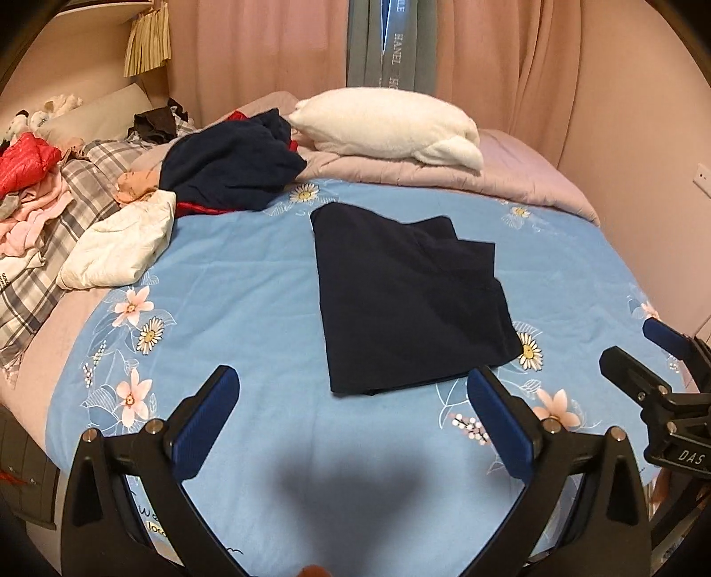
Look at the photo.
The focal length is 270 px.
> For this image, determine the depth of the spot at (x=412, y=487). Round it.
22cm
> Compare the depth of the spot at (x=233, y=503) and the spot at (x=306, y=207); which is closer to the camera?
The spot at (x=233, y=503)
> What is the distance between the camera and the spot at (x=341, y=214)? Round it.
41cm
> How much distance separates the camera from the spot at (x=419, y=503)? Round it.
21cm
> Can you measure the spot at (x=292, y=155) to the spot at (x=341, y=214)? Round it.
23cm
> Can you tell how far the spot at (x=292, y=155) is from the camera? Round it.
52cm
